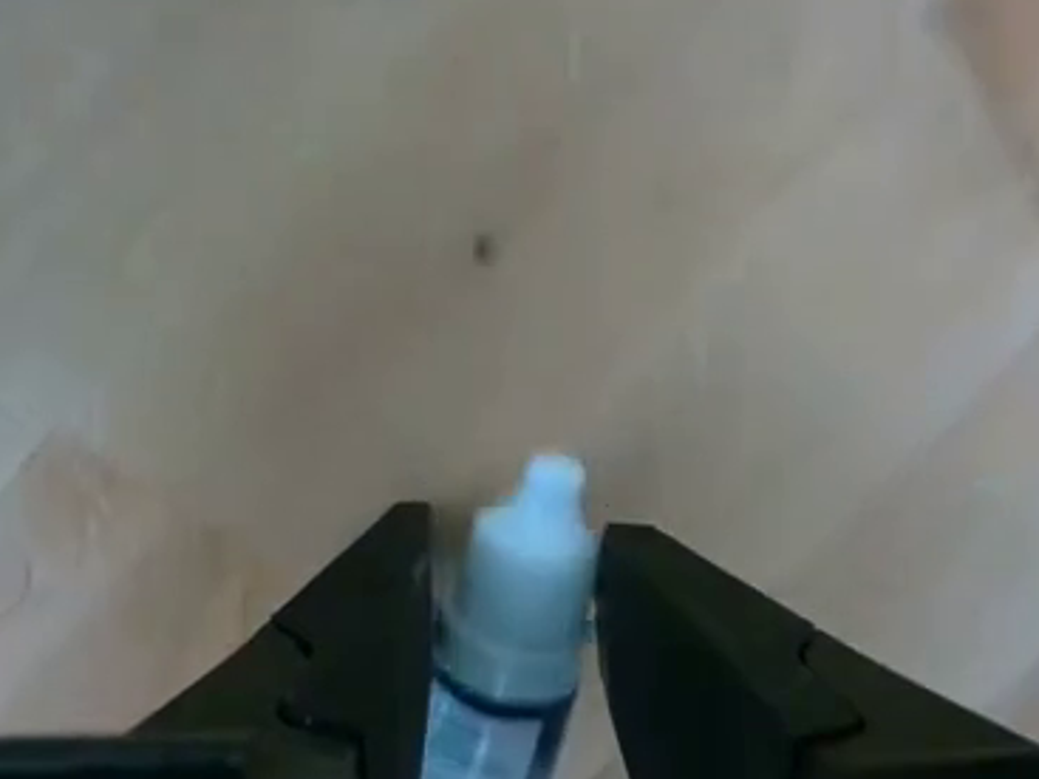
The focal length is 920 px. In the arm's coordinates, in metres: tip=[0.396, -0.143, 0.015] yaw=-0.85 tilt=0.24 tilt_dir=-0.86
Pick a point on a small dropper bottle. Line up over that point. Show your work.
Small dropper bottle: at (513, 613)
Spot straight below the gripper: (519, 552)
Offset right in the image: about -0.004 m
Offset up in the image: about 0.000 m
Image right, in the arm's axes = (cos(yaw), sin(yaw)) = (cos(-0.85), sin(-0.85)) = (0.660, -0.751)
Image up, in the arm's axes = (-sin(yaw), cos(yaw)) = (0.751, 0.660)
Move = offset right * image right + offset up * image up = -0.004 * (0.660, -0.751) + 0.000 * (0.751, 0.660) = (-0.003, 0.003) m
New position = tip + move = (0.396, -0.143) + (-0.003, 0.003) = (0.393, -0.140) m
Distance to move = sqrt((-0.003)^2 + 0.003^2) = 0.004 m
Lined up to begin with (within 0.02 m)? 0.004 < 0.02, so yes
